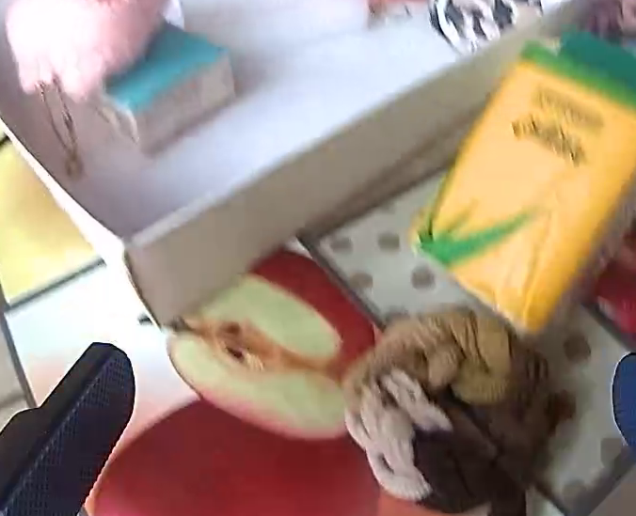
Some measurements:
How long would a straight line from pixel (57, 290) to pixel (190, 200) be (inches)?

2.3

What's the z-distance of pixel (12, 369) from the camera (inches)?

6.5

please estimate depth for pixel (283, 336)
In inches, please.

6.9

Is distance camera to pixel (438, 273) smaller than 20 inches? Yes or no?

yes

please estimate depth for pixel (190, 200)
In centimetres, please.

20.7

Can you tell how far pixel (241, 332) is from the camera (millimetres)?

175

